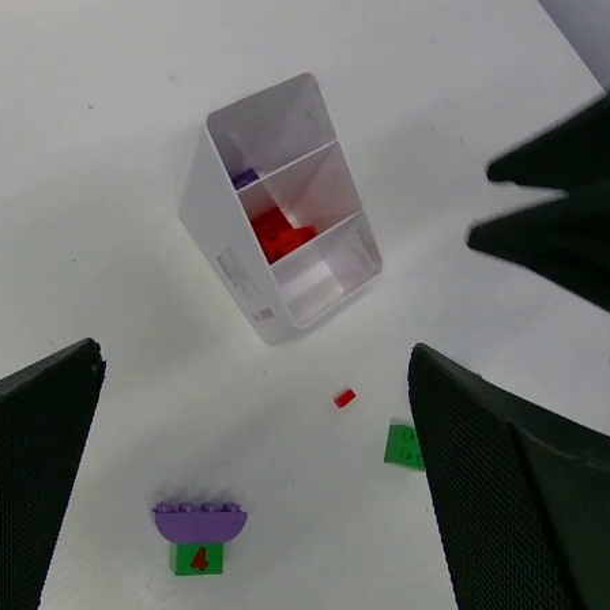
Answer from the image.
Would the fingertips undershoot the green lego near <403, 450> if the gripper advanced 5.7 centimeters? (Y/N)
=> Y
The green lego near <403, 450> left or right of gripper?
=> Right
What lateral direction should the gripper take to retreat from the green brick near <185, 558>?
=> Right
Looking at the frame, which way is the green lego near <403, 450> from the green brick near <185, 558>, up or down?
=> Up
